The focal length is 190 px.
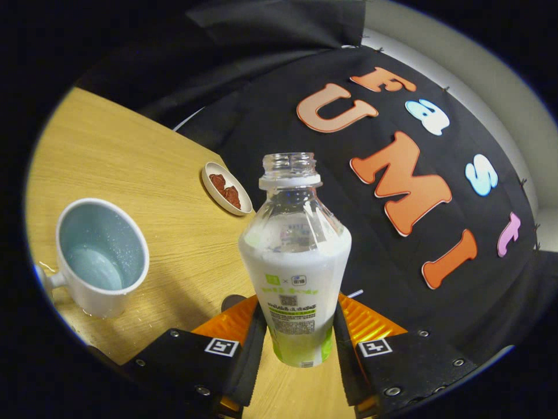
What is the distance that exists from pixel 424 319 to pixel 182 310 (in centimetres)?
82.8

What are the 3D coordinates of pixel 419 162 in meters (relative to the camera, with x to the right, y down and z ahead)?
(0.516, -0.213, 0.548)

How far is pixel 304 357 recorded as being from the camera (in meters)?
0.108

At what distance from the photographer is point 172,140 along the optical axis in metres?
0.468

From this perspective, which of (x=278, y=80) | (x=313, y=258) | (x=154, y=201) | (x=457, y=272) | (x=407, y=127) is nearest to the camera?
(x=313, y=258)

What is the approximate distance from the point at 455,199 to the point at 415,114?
0.467m

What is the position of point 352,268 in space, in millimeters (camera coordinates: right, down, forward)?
(242, 226, 574)

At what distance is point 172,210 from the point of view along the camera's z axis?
31.7cm

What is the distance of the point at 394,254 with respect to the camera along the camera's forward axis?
0.537 meters

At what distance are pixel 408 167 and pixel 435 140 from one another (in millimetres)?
251

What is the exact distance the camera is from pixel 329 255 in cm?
7.8

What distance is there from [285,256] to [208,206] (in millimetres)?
390

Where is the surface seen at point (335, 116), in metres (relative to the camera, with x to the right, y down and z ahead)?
(0.215, -0.433, 0.660)

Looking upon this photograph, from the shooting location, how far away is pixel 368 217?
57.5 centimetres

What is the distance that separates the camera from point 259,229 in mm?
89

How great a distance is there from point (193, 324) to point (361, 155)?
700mm

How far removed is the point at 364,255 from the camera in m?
0.567

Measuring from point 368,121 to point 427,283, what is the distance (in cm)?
75.5

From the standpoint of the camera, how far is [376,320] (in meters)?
0.084

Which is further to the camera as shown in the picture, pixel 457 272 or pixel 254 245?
pixel 457 272

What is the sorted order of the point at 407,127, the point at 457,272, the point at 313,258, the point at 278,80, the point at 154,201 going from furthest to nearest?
1. the point at 278,80
2. the point at 407,127
3. the point at 457,272
4. the point at 154,201
5. the point at 313,258

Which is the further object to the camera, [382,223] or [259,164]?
[259,164]

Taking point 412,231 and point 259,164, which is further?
point 259,164
